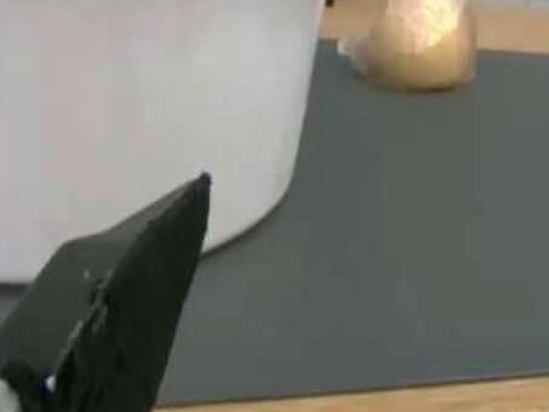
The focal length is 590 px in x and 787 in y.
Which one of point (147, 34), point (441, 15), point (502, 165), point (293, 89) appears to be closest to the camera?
point (147, 34)

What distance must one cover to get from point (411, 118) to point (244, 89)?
0.21 metres

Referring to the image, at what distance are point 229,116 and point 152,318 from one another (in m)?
0.14

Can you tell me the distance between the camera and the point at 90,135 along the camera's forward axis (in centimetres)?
22.6

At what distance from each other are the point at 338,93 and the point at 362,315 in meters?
0.23

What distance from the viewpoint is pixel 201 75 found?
0.23 m

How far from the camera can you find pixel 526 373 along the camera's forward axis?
0.731 feet

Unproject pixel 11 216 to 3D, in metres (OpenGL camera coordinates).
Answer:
(-0.096, -0.003, -0.242)

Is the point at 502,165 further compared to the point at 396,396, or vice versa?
the point at 502,165

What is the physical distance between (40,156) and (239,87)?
0.239 ft

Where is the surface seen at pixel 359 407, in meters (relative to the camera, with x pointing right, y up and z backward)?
(0.032, -0.056, -0.217)

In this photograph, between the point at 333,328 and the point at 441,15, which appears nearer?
the point at 333,328

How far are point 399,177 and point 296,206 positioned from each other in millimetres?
69

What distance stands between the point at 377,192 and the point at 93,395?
0.830 ft

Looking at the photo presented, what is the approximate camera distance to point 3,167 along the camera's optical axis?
0.761ft

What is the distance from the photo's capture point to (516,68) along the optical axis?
527mm

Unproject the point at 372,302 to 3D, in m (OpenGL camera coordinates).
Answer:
(0.044, -0.032, -0.255)

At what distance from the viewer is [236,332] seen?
0.24 meters

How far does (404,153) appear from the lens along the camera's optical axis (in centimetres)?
37.2

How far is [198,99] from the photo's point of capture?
0.23 meters

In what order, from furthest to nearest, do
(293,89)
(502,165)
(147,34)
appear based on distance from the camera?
1. (502,165)
2. (293,89)
3. (147,34)

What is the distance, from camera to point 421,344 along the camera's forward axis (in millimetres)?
235

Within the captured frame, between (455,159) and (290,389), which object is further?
(455,159)
